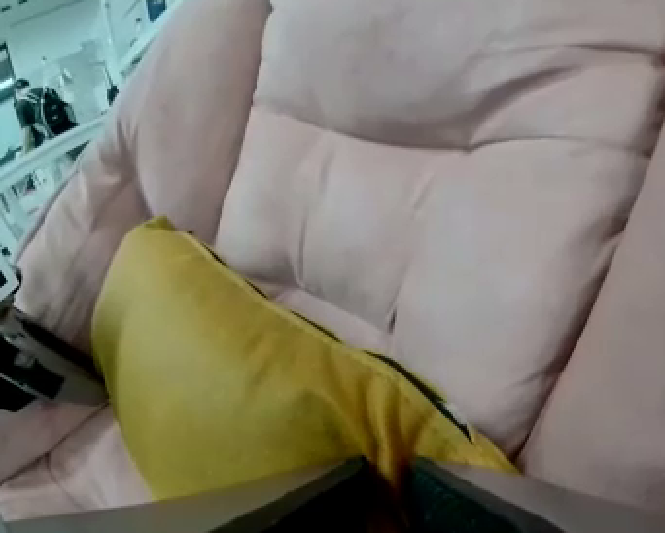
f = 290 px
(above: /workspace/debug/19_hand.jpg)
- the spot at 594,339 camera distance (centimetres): 8.8
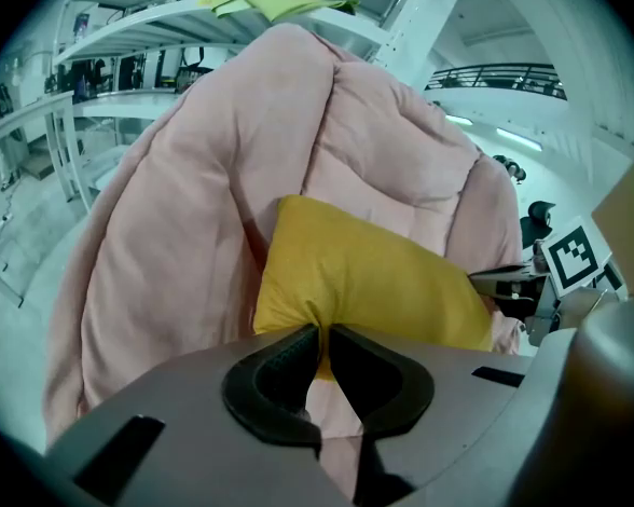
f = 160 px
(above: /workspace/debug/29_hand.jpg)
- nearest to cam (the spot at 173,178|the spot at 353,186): spot at 173,178
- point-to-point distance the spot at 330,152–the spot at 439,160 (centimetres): 21.2
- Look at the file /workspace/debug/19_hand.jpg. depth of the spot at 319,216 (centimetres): 24.0
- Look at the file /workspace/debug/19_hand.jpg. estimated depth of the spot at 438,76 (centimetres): 16.0
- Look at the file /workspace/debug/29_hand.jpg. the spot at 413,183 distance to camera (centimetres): 26.1
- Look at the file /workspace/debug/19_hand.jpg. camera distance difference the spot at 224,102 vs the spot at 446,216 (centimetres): 13.0
